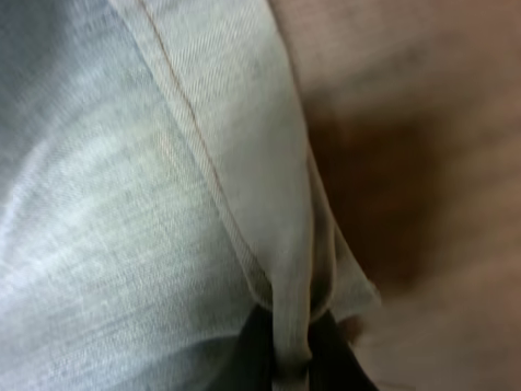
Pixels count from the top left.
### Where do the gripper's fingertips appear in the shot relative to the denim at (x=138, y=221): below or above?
below

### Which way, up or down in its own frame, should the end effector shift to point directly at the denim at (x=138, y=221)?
up

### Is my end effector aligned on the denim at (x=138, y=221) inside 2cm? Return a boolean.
false

